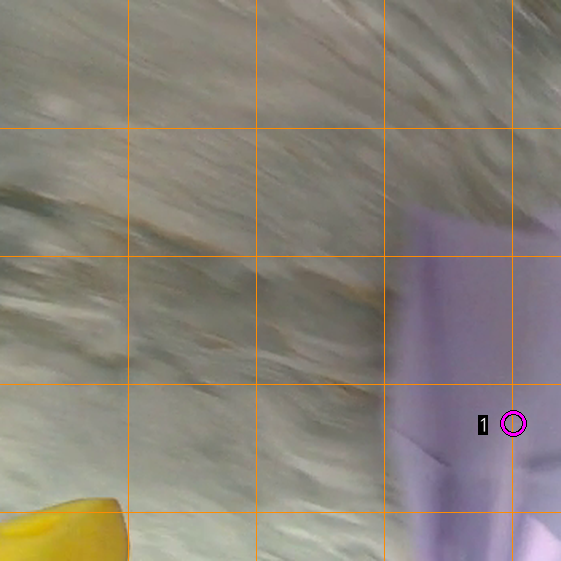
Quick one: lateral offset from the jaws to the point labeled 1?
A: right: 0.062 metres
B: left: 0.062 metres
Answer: A: right: 0.062 metres
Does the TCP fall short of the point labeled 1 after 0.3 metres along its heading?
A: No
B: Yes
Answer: A: No
